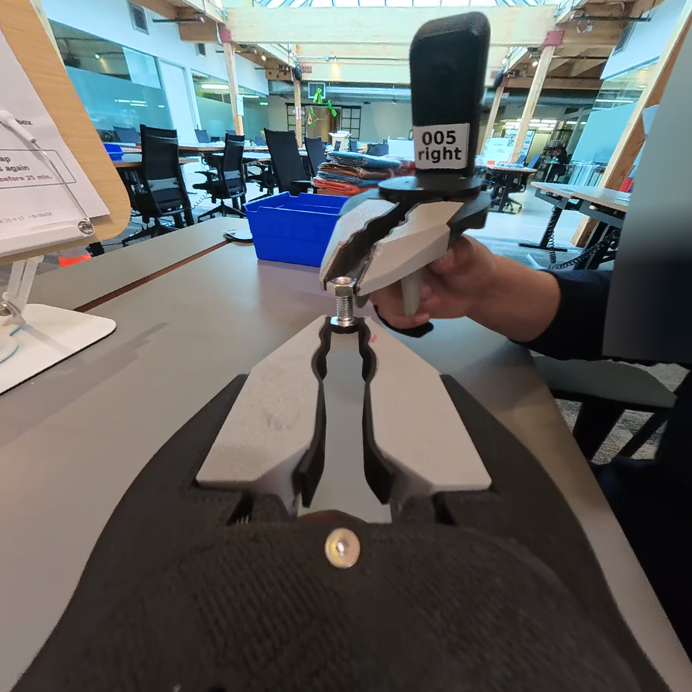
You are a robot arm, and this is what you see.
<question>How far does pixel 580,202 sit from pixel 603,96 in centimeters?</question>
<answer>452.1 centimetres</answer>
<question>Pixel 603,96 and pixel 301,196: which is further from the camera?</question>
<answer>pixel 603,96</answer>
<question>Could you figure out which of pixel 243,339 and pixel 580,202 is farther away?</question>
<answer>pixel 580,202</answer>
<question>Is it more than 400 centimetres from the camera to pixel 288,187? (Y/N)</question>
<answer>N</answer>
<question>Need depth of pixel 58,205 from the camera. Report lengths in centimeters.</question>
<answer>26.7 centimetres</answer>
